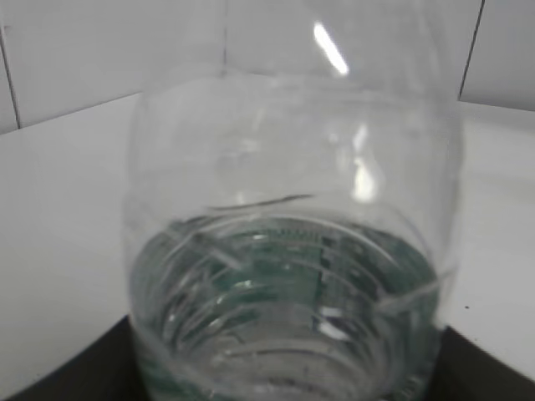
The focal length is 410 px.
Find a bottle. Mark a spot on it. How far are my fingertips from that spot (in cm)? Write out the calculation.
Where the fingertips would meet: pixel (276, 307), depth ≈ 12.0 cm
Bottle: pixel (290, 205), depth ≈ 30.8 cm
Ahead = object depth - fingertip depth = 30.8 - 12.0 = 18.8 cm
Right of the fingertips ≈ 1.4 cm
Down from the fingertips ≈ -2.1 cm
Distance = √(ahead² + right² + down²) = √(18.8² + 1.4² + (-2.1)²) = 19.0 cm
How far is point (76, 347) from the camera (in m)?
0.179
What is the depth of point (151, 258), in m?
0.234
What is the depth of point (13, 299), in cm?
20.2
